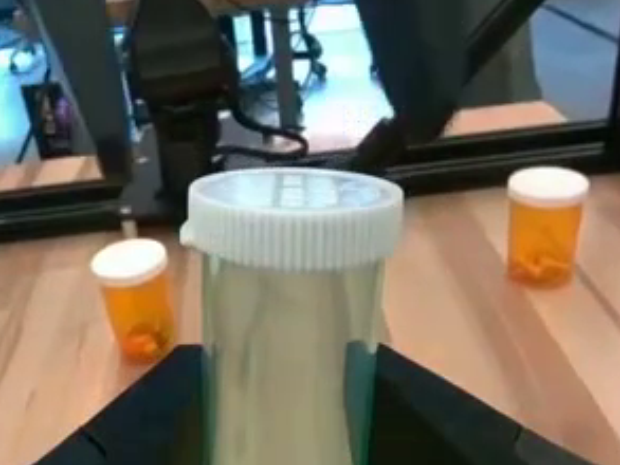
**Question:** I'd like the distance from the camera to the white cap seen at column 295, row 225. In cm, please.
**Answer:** 7.5 cm.

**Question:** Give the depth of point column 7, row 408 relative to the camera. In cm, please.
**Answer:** 38.1 cm.

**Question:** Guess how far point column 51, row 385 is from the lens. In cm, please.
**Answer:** 39.9 cm.

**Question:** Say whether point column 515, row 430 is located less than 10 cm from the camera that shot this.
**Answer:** Yes.

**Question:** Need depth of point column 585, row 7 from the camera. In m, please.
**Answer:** 4.163 m.

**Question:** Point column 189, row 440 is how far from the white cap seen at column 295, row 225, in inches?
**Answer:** 1.1 in.

